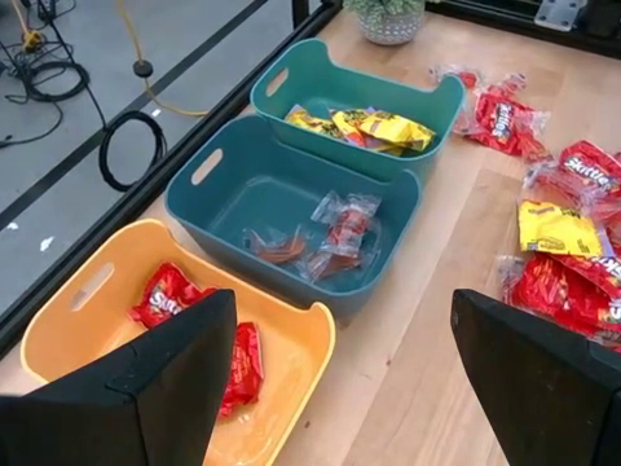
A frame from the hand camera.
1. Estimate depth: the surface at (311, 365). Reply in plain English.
The depth of the surface at (311, 365) is 13.8 inches.
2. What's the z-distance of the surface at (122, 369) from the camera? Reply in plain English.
The distance between the lens and the surface at (122, 369) is 2.5 inches.
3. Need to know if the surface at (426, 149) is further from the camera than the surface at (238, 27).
No
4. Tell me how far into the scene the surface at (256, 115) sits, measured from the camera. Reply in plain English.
In camera coordinates, the surface at (256, 115) has a depth of 16.6 inches.
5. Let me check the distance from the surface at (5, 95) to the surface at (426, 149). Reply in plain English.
Between the surface at (5, 95) and the surface at (426, 149), the distance is 89.1 inches.
